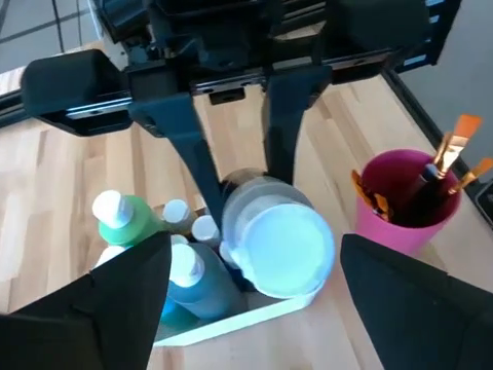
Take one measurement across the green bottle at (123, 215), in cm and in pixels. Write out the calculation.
Real size ~ 4.6 cm
Edge pixels: (99, 229), (146, 203)
Apparent size = sqrt((146 - 99)**2 + (229 - 203)**2) = 54 px
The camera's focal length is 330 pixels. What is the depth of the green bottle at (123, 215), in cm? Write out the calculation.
Distance = focal length * real size / apparent size = 330 * 4.6 / 54 = 28.1 cm
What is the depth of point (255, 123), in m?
0.509
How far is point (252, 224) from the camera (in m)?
0.091
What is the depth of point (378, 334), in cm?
8.6
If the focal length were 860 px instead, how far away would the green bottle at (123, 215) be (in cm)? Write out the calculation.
Distance = focal length * real size / apparent size = 860 * 4.6 / 54 = 73.3 cm
